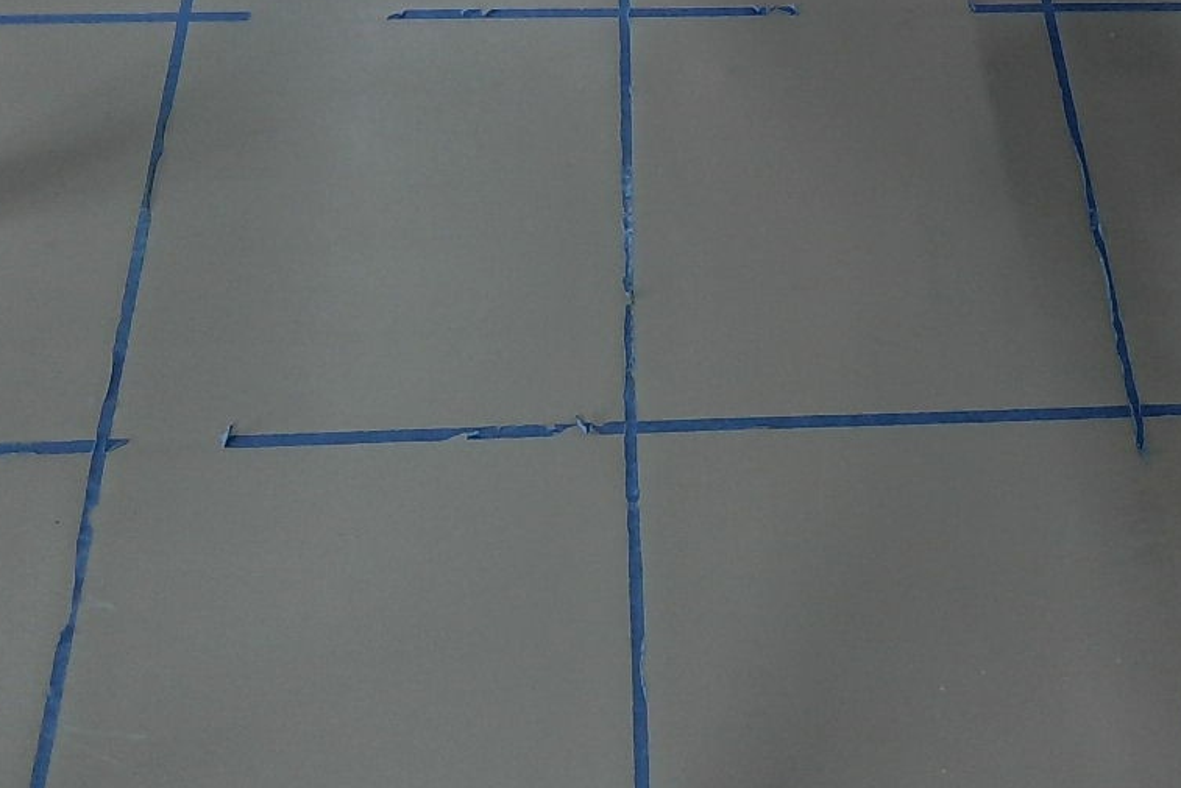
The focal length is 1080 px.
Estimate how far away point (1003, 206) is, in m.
0.928
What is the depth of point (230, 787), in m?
0.722
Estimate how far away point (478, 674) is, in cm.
75.7
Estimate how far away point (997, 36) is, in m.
1.009
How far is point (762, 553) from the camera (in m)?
0.799
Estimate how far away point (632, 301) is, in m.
0.879
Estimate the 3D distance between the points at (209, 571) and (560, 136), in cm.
44.0
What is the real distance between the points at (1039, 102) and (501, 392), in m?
0.542
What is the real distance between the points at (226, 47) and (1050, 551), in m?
0.817
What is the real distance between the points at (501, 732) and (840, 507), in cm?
29.0
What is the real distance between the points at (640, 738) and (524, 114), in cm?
52.4
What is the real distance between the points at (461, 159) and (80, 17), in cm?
37.9
